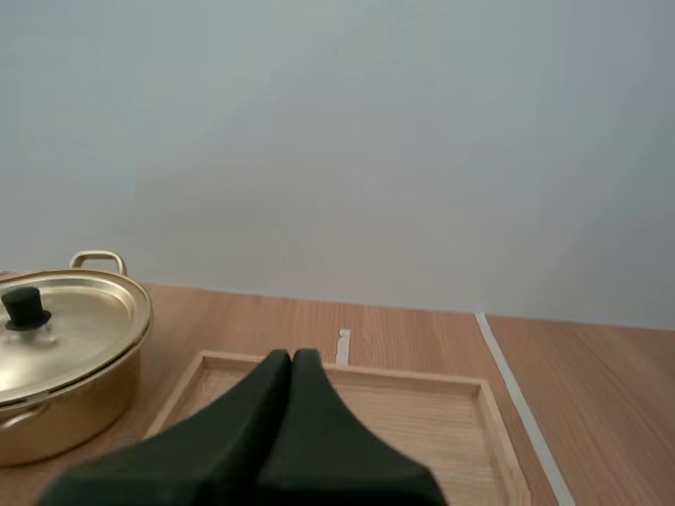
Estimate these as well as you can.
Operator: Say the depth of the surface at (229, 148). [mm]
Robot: Close to 440 mm.
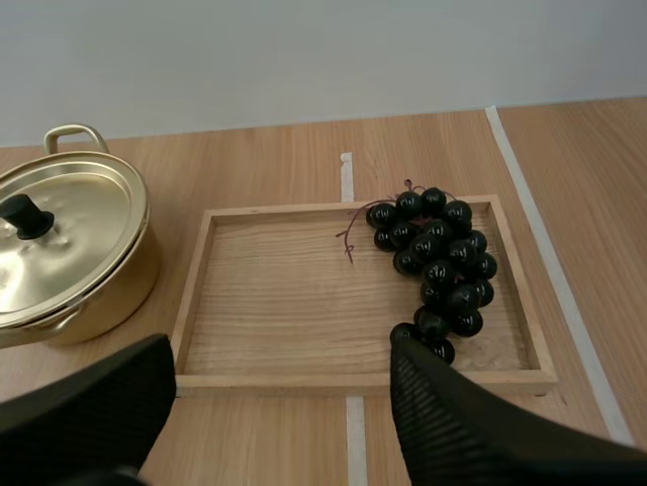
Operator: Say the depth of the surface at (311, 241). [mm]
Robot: Close to 346 mm.
